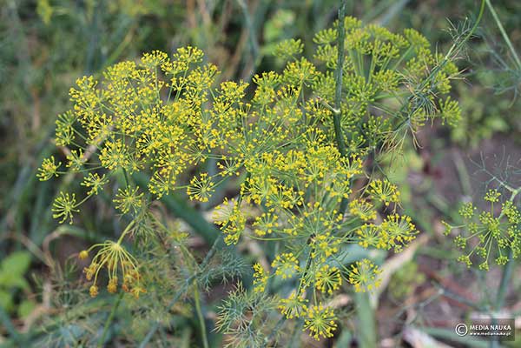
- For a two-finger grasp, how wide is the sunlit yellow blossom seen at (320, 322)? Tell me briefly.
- The span of the sunlit yellow blossom seen at (320, 322) from edge to edge is 2.1cm.
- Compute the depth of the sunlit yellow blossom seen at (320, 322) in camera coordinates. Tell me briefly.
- In camera coordinates, the sunlit yellow blossom seen at (320, 322) has a depth of 49.4cm.
